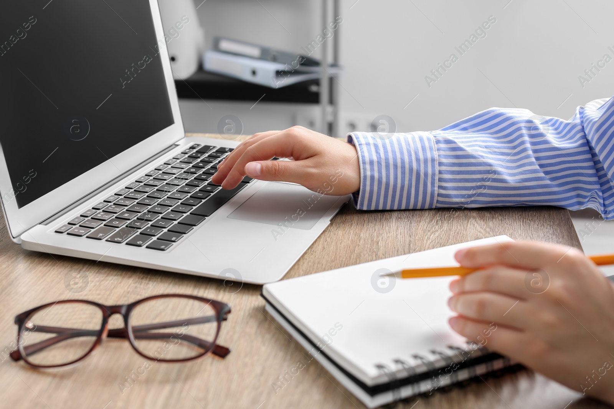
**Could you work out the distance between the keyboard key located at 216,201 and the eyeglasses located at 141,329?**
approximately 19.0 centimetres

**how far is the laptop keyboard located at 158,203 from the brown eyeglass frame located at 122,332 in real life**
approximately 17.6 centimetres

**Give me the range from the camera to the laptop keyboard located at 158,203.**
approximately 56.0 centimetres

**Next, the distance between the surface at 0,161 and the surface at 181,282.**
approximately 17.2 centimetres

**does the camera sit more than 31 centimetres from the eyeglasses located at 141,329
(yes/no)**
yes

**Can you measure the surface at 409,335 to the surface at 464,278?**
approximately 5.0 centimetres

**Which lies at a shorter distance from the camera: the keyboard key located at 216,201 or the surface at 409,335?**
the surface at 409,335

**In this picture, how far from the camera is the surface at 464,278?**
approximately 39.1 centimetres

